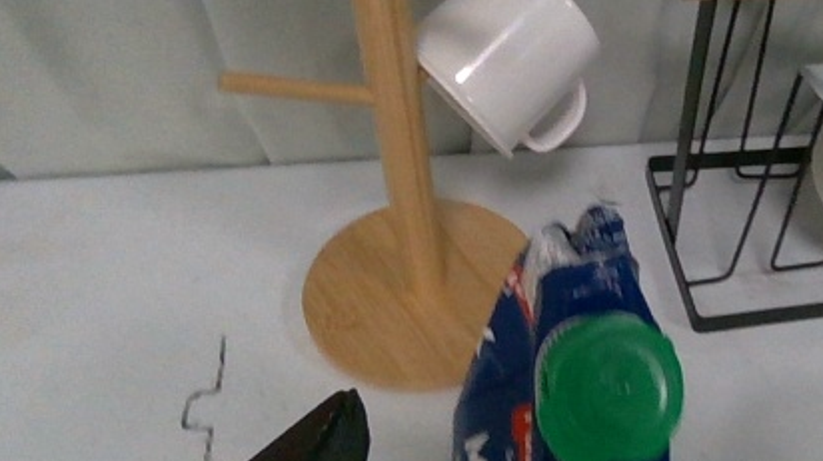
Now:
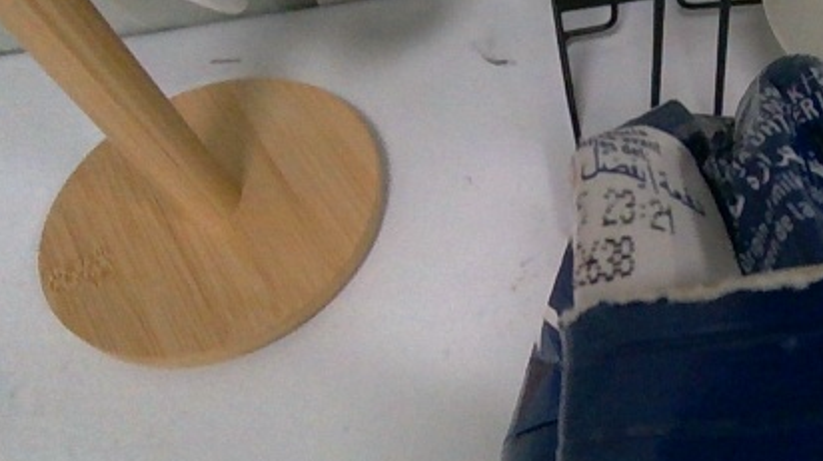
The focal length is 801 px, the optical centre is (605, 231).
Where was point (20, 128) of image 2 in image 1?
[256, 221]
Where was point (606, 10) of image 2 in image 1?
[691, 173]
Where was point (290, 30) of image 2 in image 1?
[463, 167]
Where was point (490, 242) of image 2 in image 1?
hidden
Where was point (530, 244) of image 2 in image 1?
hidden
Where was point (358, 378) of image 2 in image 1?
hidden
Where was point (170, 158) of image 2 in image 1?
[429, 246]
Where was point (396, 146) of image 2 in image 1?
hidden
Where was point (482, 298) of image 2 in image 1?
hidden
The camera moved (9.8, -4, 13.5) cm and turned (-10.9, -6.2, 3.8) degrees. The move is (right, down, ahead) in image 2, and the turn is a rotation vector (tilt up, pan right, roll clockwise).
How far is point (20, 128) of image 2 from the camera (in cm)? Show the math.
Same point in image 1: (256, 221)
Lens distortion: small
Corrected for the turn = (256, 221) rotated by (10.9, 6.2, -3.8) degrees = (345, 90)
Parallax in x = 345 − 20 = 325 px
Pixels from centre = 345 − 605 = -260 px
Depth = (focal length × move right − pixels from centre × move ahead) ÷ parallax = (801 × 9.8 − (-260) × 13.5) ÷ 325 = (7849.8 − (-3510)) ÷ 325 = 11359.8 ÷ 325 = 35.0 cm
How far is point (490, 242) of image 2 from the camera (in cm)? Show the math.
Same point in image 1: hidden, so can't triangulate
Depth by eye ≈ 29.7 cm
